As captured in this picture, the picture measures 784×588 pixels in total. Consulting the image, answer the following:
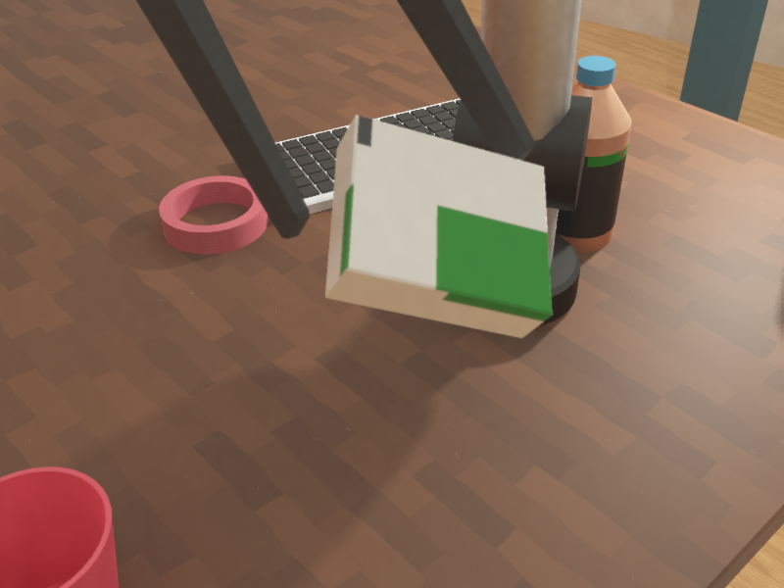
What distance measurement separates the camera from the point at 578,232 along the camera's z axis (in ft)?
2.46

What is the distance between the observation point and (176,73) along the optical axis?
1082 millimetres

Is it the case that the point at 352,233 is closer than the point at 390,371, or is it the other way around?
the point at 352,233

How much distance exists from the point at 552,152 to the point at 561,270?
0.12 meters

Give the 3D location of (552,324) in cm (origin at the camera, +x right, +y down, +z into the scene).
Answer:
(12.9, 2.5, 68.7)

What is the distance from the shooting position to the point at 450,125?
92.1 centimetres

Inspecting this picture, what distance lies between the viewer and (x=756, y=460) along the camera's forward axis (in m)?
0.57

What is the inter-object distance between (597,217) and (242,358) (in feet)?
1.07

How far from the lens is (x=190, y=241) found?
76.6 cm

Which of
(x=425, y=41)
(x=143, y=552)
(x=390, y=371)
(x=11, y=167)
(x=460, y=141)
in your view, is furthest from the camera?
(x=11, y=167)

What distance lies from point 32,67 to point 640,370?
0.87 m

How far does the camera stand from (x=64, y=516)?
0.48 m

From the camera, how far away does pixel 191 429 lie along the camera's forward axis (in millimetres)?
605

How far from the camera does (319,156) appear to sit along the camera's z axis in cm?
87.5

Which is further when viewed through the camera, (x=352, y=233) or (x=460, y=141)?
(x=460, y=141)

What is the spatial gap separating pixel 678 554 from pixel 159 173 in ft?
2.04

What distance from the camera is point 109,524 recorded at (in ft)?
1.44

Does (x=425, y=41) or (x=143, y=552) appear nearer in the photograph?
(x=425, y=41)

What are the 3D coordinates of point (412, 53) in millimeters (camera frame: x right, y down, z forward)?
(26, -315, 1119)

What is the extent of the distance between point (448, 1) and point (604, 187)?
41.6 centimetres

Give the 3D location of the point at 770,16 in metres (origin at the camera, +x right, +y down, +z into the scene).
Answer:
(1.323, -0.970, 2.986)

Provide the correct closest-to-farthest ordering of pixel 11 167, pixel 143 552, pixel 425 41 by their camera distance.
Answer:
pixel 425 41
pixel 143 552
pixel 11 167

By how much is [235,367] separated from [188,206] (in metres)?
0.23
